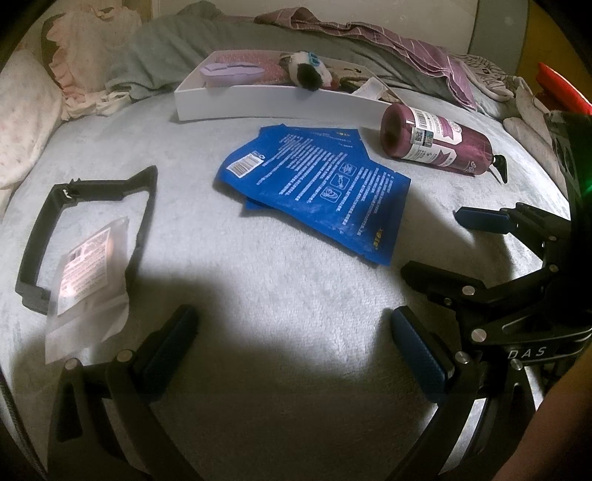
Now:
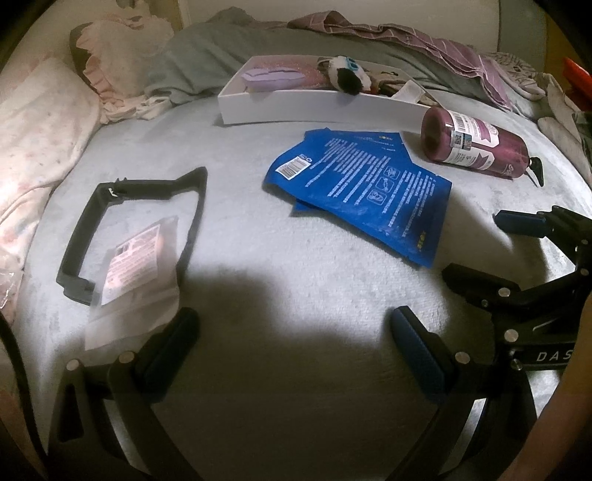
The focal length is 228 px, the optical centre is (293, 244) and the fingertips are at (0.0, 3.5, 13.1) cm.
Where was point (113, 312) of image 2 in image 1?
[69, 322]
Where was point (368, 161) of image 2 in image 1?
[323, 157]
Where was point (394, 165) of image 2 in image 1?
[351, 162]
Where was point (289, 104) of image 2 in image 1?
[247, 99]
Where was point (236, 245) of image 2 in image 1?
[185, 248]
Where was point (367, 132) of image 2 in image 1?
[325, 128]
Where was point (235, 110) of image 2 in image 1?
[191, 106]
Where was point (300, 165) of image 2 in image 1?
[252, 162]
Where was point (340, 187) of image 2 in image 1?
[293, 185]
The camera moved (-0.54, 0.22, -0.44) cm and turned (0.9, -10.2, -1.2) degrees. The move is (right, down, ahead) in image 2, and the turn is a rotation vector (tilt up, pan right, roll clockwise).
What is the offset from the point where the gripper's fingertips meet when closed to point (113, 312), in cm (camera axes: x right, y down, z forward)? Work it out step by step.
Match in image 1: (69, 322)
Lens distortion: too large to triangulate
Estimated depth ≈ 9.3 cm
Right of the camera ≈ -10.0 cm
Down from the camera ≈ 3.8 cm
Offset = (right, down, depth) - fingertips = (-10.0, 3.8, 9.3) - (0.0, 3.5, 13.1) = (-10.0, 0.3, -3.8) cm
Between the fingers? no
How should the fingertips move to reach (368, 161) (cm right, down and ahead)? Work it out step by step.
Match in image 1: (323, 157)
Lens distortion: small
Corrected for the turn = (323, 157) rotated by (-0.9, 10.2, 1.2) degrees = (367, 159)
Parallax in y = 159 - 161 = -2 px, too small to triangulate
Estimated depth ≈ 16.1 cm
Right of the camera ≈ 5.8 cm
Down from the camera ≈ -6.4 cm
Offset = (right, down, depth) - fingertips = (5.8, -6.4, 16.1) - (0.0, 3.5, 13.1) = (5.8, -9.9, 3.0) cm
Between the fingers? no
